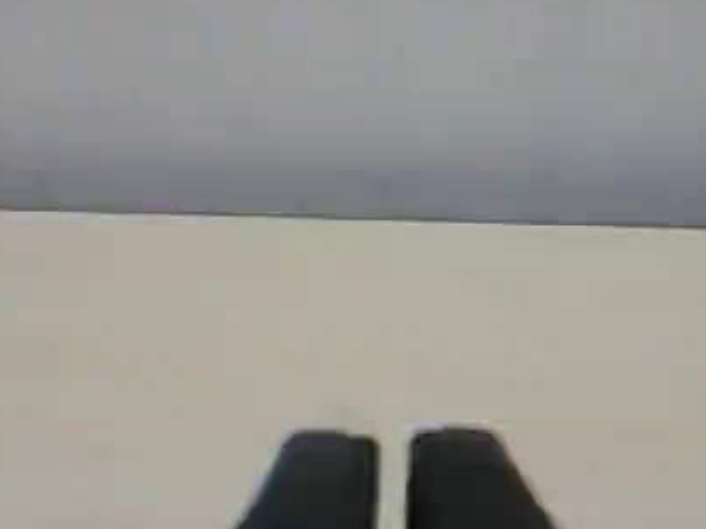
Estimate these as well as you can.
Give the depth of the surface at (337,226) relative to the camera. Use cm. 69.9 centimeters
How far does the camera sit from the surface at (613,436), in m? 0.537 meters
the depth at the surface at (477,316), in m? 0.621 meters
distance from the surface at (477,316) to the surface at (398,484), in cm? 51.5 centimeters
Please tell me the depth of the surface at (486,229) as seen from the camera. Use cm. 70.1 centimeters
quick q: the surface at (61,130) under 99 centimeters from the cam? yes
